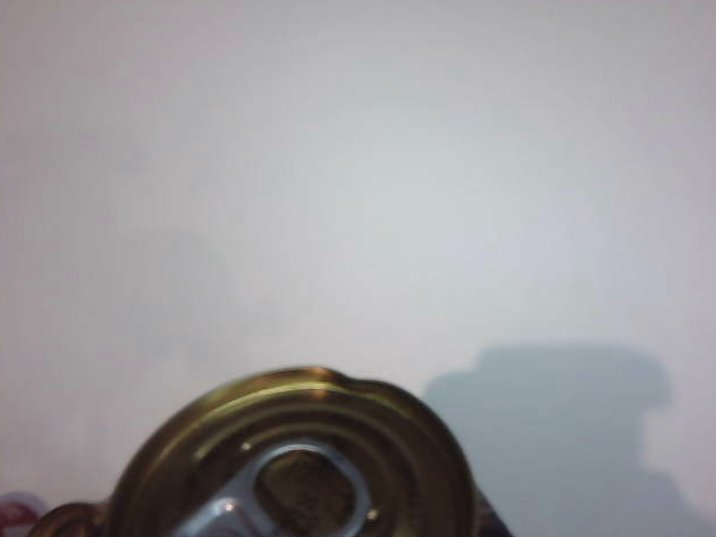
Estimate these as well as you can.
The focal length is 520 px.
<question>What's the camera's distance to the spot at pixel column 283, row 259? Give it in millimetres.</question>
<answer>299 millimetres</answer>
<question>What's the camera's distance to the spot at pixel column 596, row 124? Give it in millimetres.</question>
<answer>291 millimetres</answer>
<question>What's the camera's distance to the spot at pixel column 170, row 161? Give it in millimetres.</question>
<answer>333 millimetres</answer>
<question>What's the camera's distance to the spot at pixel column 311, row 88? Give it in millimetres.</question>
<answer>332 millimetres</answer>
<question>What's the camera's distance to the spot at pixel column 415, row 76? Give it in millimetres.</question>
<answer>321 millimetres</answer>
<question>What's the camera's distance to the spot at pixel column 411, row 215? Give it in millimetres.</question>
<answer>294 millimetres</answer>
